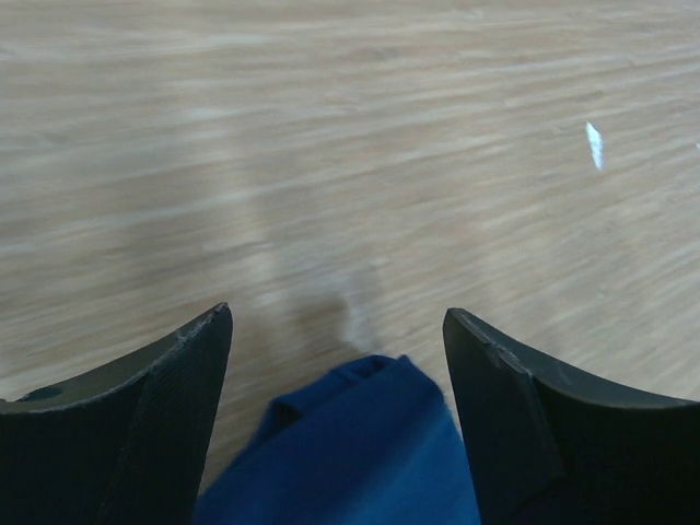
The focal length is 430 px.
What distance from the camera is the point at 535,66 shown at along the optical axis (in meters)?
0.249

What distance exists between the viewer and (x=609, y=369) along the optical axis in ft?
0.844

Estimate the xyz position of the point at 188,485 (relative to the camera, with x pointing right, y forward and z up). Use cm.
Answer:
(-4.1, 10.8, -5.6)

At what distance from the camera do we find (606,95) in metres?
0.274

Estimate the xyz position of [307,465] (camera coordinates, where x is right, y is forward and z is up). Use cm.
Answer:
(-1.5, 15.2, -7.1)

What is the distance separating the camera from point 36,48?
5.83 inches

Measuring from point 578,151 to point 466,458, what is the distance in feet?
0.637

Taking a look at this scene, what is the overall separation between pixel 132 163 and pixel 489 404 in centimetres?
14.6

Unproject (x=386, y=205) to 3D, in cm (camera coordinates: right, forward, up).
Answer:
(1.7, 20.1, 2.8)

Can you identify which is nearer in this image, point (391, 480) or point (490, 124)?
point (391, 480)

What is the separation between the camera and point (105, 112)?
0.510 ft

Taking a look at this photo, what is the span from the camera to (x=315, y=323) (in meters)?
0.183

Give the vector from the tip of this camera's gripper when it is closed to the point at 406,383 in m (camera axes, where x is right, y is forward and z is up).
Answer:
(0.025, 0.023, -0.029)

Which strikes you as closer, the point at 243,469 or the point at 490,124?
the point at 243,469

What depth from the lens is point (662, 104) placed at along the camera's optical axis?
29.8 centimetres

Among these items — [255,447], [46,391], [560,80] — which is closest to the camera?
[46,391]

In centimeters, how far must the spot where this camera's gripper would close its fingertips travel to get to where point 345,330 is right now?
4.0

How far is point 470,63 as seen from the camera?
0.750ft

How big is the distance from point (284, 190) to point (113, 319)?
0.082 meters

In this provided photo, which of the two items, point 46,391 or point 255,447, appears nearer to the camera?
point 46,391

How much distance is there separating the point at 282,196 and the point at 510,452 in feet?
0.422

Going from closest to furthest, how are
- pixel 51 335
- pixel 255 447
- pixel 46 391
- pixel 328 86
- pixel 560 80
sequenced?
pixel 46 391 → pixel 51 335 → pixel 255 447 → pixel 328 86 → pixel 560 80

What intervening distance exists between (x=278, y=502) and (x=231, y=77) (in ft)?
0.534

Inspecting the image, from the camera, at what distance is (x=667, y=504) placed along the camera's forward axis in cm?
5.4

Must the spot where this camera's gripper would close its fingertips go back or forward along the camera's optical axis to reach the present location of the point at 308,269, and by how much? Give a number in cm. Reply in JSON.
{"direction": "forward", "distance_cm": 3.4}

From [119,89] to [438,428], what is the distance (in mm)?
177

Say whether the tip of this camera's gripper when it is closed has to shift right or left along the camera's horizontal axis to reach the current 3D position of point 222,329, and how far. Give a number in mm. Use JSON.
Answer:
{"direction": "left", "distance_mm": 38}
